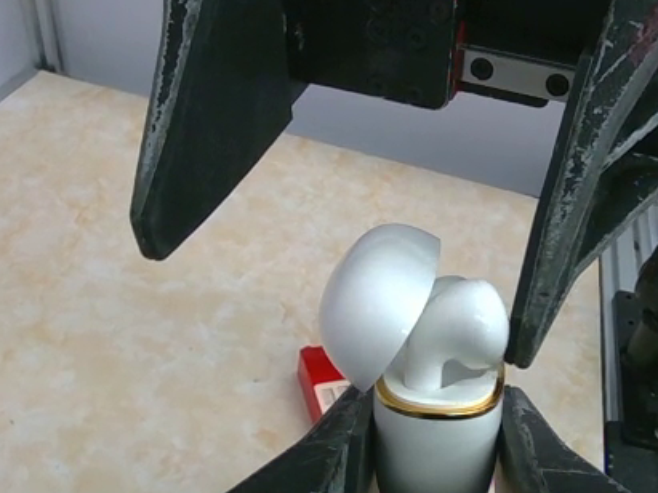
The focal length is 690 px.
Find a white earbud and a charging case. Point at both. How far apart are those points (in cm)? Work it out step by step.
White earbud: at (458, 335), depth ≈ 10.9 cm
Charging case: at (439, 423), depth ≈ 11.0 cm
Offset across the image ≈ 1.4 cm
Depth offset = 11.0 - 10.9 = 0.1 cm
Total distance = sqrt(offset across the image^2 + depth offset^2) = sqrt(1.4^2 + 0.1^2) = 1.4 cm
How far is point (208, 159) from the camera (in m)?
0.145
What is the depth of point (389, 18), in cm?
16.9
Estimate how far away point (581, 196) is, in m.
0.119
